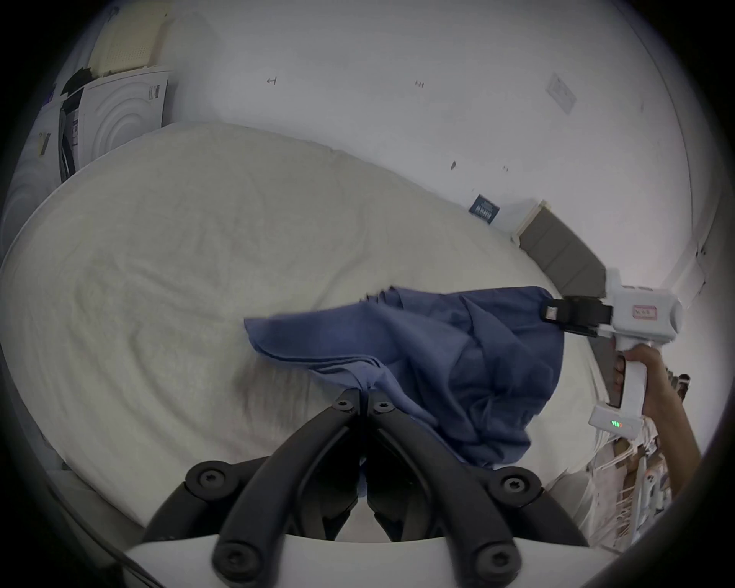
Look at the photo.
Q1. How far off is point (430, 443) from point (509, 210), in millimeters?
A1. Just about 1411 millimeters.

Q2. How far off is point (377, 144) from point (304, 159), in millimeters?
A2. Just about 462 millimeters.

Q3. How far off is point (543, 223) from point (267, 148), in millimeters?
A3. Just about 1347 millimeters.

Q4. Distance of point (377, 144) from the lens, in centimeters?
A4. About 86.4 centimeters from the camera.

